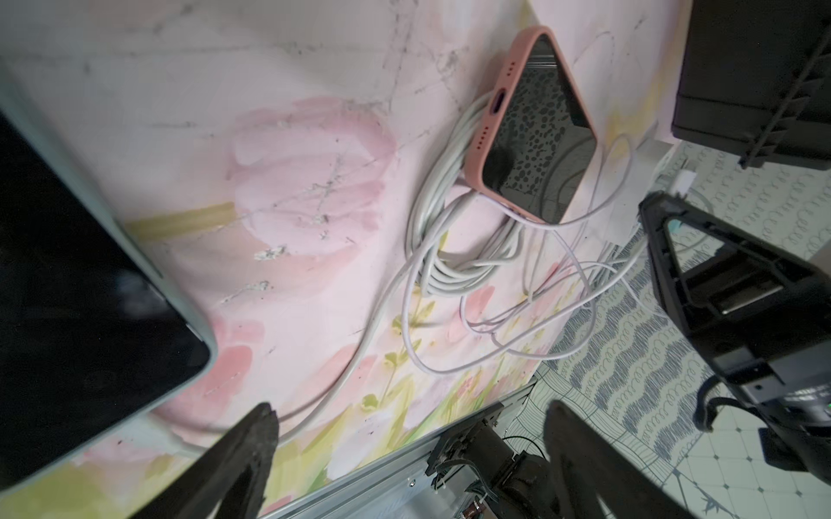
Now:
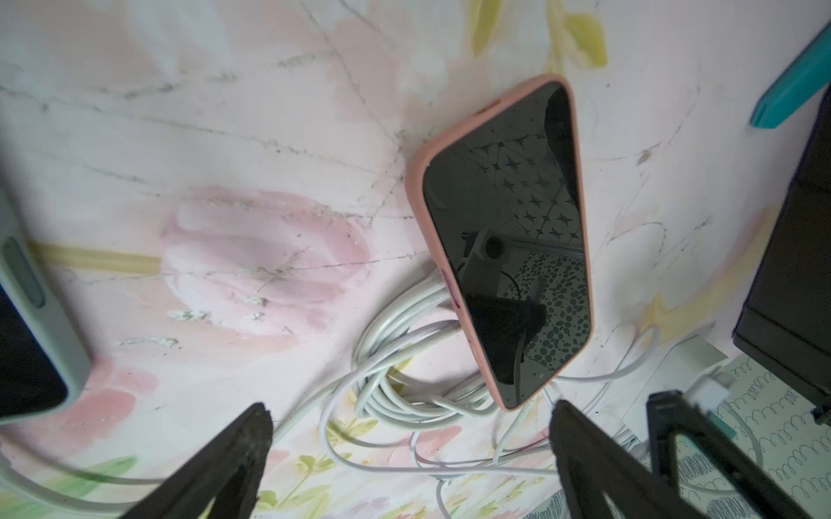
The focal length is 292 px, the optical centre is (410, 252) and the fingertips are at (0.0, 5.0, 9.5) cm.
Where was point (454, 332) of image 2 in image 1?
[471, 199]
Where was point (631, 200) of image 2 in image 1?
[583, 15]
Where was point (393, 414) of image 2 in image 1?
[448, 286]
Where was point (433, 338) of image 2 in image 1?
[458, 209]
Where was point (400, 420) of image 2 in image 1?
[454, 289]
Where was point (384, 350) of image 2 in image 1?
[433, 228]
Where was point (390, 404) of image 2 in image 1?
[445, 277]
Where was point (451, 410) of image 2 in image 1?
[489, 265]
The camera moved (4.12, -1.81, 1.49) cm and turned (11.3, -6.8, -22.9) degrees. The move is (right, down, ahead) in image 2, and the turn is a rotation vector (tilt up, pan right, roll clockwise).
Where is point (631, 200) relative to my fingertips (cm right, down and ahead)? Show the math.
Same point in image 1: (583, 15)
Lens distortion: small
Corrected for the turn = (583, 15) rotated by (-11.3, 6.8, 22.9) degrees = (679, 167)
Parallax in x = 679 - 631 = 48 px
Pixels from centre = 679 - 410 = 269 px
Depth = (focal length · move right - pixels from centre · move ahead) / parallax = (292 · 4.12 - 269 · 1.49) / 48 = (1203.04 - 400.81) / 48 = 802.23 / 48 = 16.7 cm
Right of the camera ≈ 12.8 cm
Down from the camera ≈ -2.8 cm
Offset = (right, down, depth) - fingertips = (12.8, -2.8, 16.7) - (0.0, 5.0, 9.5) = (12.8, -7.8, 7.2) cm
Is that point where the fingertips would close? no
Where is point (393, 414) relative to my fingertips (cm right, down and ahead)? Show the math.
Same point in image 1: (448, 286)
Lens distortion: small
Corrected for the turn = (448, 286) rotated by (-11.3, 6.8, 22.9) degrees = (456, 367)
Parallax in x = 456 - 393 = 63 px
Pixels from centre = 456 - 410 = 46 px
Depth = (focal length · move right - pixels from centre · move ahead) / parallax = (292 · 4.12 - 46 · 1.49) / 63 = (1203.04 - 68.54) / 63 = 1134.5 / 63 = 18.0 cm
Right of the camera ≈ -1.0 cm
Down from the camera ≈ 9.4 cm
Offset = (right, down, depth) - fingertips = (-1.0, 9.4, 18.0) - (0.0, 5.0, 9.5) = (-1.0, 4.4, 8.5) cm
Is that point where the fingertips would close? no
